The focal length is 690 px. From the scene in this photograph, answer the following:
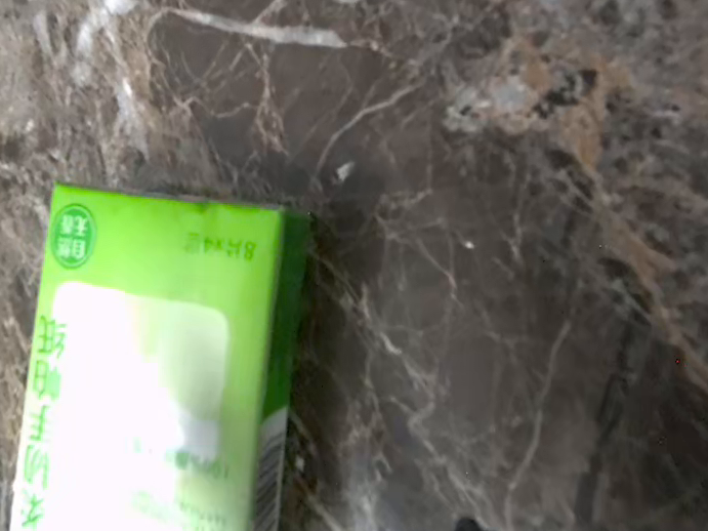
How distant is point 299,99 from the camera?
14.9cm

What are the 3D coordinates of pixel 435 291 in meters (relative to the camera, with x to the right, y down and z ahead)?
(0.014, 0.004, 0.143)

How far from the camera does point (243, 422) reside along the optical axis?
121 millimetres

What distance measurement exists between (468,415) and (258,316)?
0.045 meters

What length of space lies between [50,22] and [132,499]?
11.3 centimetres

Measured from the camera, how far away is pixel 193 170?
0.155 metres

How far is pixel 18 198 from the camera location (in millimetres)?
167

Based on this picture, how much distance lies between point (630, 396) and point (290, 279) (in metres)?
0.059

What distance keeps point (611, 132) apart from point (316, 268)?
0.192 ft

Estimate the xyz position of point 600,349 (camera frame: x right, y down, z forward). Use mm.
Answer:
(40, 12, 137)

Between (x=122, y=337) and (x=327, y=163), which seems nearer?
(x=122, y=337)

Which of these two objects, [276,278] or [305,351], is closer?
[276,278]

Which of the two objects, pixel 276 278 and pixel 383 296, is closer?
pixel 276 278

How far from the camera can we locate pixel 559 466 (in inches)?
5.45

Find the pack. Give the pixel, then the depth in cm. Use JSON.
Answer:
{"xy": [155, 407], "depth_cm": 12.5}

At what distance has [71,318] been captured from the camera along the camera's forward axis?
13.1cm

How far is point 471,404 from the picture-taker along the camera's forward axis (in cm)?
14.2

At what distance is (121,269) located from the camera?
0.128m
